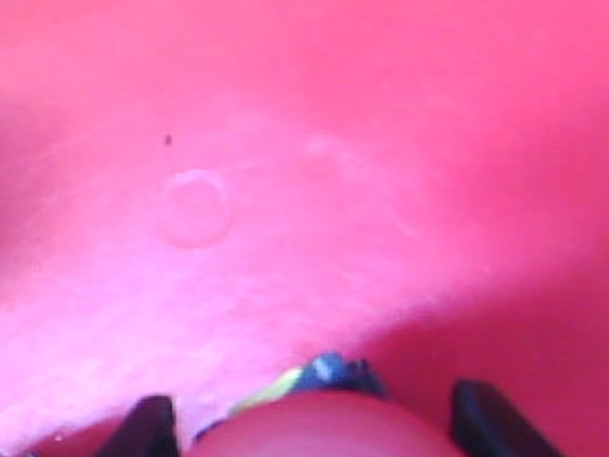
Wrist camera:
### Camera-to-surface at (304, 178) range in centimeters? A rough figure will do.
about 18 cm

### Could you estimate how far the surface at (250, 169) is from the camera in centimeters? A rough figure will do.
about 18 cm

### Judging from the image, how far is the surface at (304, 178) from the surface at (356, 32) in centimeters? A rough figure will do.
about 3 cm

